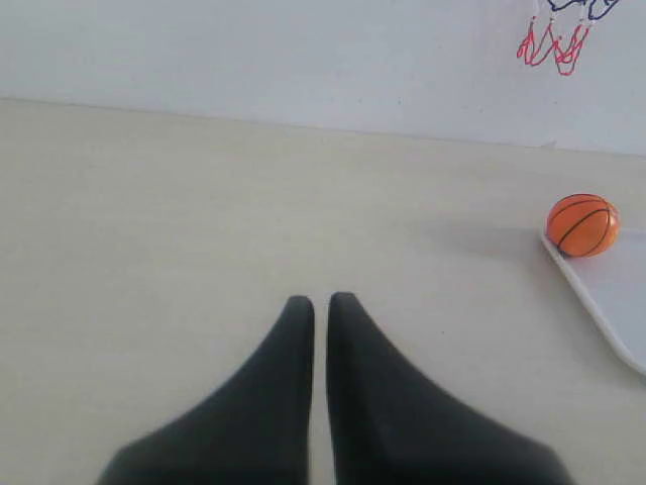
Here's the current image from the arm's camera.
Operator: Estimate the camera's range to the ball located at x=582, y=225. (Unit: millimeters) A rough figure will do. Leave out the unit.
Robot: 449
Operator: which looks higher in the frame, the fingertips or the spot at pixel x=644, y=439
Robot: The fingertips.
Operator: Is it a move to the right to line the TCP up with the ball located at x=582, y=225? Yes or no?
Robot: Yes.
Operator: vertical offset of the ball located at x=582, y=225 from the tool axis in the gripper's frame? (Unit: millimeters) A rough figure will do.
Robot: 90 down
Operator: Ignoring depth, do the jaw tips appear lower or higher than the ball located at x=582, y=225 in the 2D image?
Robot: Lower.
